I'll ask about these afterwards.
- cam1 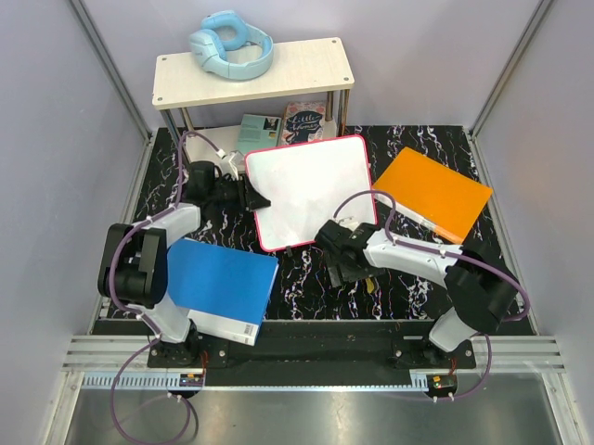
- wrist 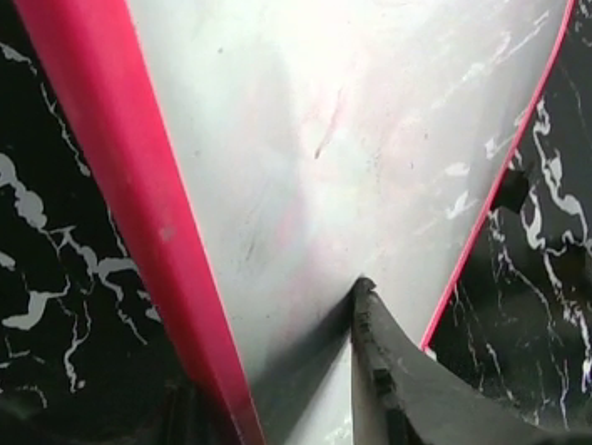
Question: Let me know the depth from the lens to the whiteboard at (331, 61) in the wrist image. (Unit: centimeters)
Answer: 10.7

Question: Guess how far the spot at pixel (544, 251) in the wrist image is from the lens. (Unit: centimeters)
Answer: 39.8

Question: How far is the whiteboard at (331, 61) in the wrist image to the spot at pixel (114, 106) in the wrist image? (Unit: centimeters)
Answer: 5.3

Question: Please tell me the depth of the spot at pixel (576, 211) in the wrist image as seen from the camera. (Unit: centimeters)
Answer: 42.3

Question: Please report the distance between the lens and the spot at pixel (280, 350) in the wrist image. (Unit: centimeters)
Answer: 11.1

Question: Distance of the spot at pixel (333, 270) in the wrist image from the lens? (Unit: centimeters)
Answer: 12.9

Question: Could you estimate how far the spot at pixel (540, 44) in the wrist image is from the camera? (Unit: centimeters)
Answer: 26.3

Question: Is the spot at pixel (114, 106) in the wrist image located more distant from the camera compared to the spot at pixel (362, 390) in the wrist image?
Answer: nope

